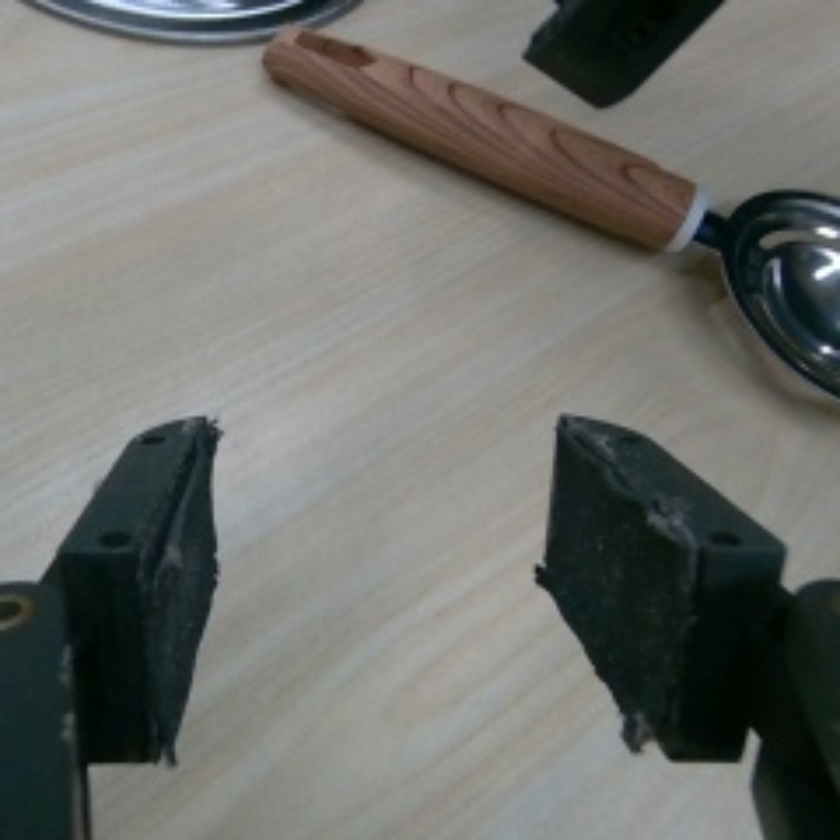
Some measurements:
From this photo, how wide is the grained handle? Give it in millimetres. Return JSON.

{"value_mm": 21}

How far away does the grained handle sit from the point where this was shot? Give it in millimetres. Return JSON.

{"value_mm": 203}

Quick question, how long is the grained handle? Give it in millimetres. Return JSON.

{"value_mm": 125}

